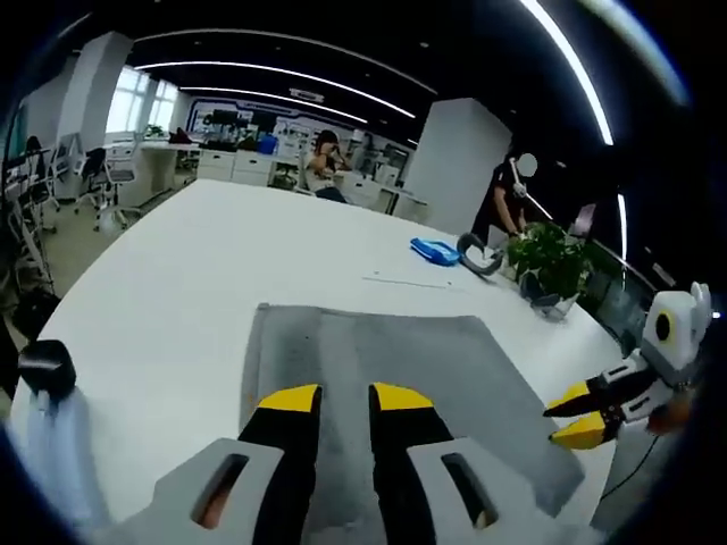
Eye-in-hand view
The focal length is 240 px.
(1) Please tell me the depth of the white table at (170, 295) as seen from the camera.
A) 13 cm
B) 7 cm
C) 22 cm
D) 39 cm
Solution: C) 22 cm
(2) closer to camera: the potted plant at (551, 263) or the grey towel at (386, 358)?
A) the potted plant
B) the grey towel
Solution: B) the grey towel
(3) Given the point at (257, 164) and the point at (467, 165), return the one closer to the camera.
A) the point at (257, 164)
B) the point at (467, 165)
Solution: A) the point at (257, 164)
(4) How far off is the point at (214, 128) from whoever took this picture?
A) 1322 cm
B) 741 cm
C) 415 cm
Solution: C) 415 cm
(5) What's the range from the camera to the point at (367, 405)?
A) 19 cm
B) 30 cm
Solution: A) 19 cm
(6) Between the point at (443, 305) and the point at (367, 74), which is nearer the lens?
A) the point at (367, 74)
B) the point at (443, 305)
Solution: B) the point at (443, 305)
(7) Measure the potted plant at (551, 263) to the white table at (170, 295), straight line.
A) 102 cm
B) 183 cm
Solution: A) 102 cm
